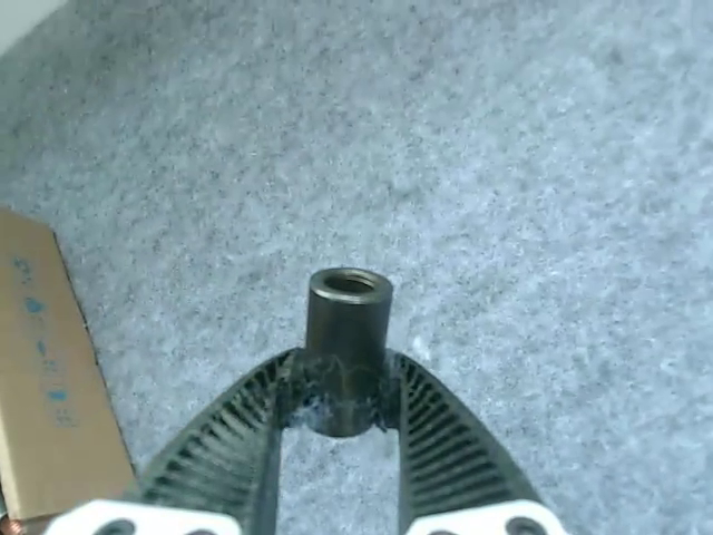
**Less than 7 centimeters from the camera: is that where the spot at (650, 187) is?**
no

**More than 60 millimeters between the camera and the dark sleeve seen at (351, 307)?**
yes

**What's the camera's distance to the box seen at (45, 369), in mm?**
199 millimeters

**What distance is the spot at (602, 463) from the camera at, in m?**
0.153 meters

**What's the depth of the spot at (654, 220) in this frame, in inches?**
6.6 inches

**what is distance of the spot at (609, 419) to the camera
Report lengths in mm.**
156 millimeters

